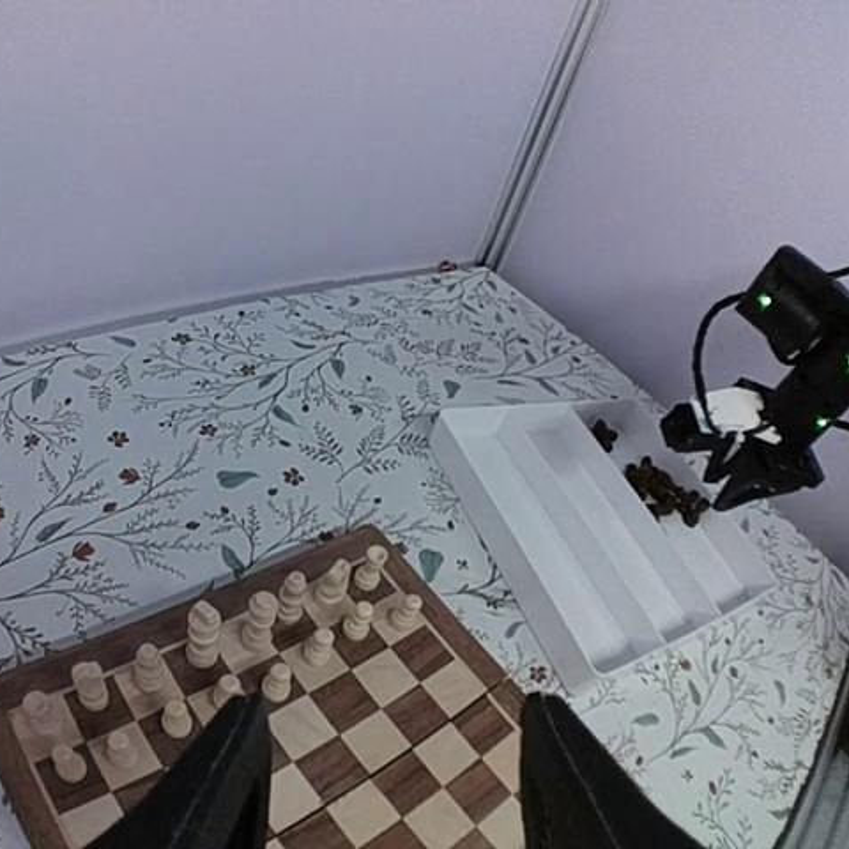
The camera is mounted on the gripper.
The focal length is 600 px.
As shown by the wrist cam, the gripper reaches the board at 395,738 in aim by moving down.
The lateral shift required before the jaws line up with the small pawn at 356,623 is two centimetres left.
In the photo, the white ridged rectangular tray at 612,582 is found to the right of the gripper.
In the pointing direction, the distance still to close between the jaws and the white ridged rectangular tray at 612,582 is twenty-nine centimetres.
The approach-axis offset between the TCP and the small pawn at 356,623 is nineteen centimetres.
